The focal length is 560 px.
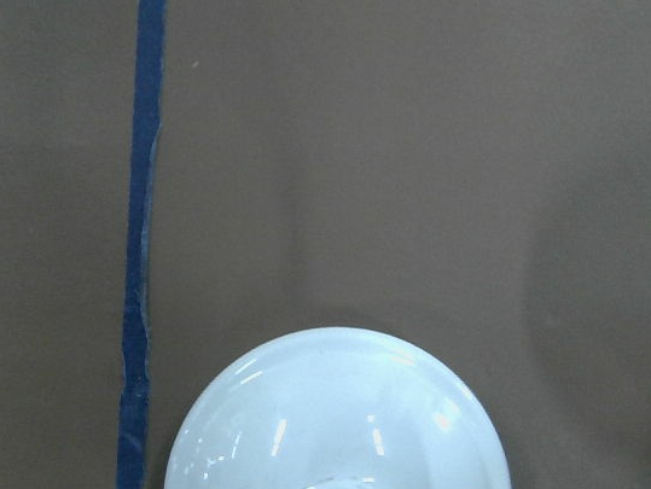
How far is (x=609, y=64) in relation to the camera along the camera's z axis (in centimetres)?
19.6

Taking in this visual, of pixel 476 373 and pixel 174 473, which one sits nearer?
pixel 174 473

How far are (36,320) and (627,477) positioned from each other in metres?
0.204

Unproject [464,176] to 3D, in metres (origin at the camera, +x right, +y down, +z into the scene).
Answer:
(0.047, -0.023, 0.192)

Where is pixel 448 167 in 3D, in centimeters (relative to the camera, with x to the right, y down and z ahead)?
(4.2, -2.6, 19.2)

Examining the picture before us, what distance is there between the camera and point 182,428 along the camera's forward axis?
0.170 metres

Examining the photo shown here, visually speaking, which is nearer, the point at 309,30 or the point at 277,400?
the point at 277,400

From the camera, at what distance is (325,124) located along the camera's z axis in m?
0.192

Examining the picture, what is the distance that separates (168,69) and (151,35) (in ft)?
0.043

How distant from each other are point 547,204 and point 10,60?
190mm

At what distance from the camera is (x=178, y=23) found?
19.2cm

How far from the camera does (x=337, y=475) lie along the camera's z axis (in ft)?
0.540

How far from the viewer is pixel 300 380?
17.2 centimetres

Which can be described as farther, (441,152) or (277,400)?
(441,152)

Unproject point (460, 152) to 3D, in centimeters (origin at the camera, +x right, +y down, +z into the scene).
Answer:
(4.6, -3.1, 19.3)

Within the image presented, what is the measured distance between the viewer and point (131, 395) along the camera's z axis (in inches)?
7.27

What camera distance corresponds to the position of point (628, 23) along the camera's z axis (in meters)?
0.198

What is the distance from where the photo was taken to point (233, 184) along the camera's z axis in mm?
190

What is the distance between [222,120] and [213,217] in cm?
3.4

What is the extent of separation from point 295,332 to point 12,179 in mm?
109

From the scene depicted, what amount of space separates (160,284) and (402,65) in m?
0.111
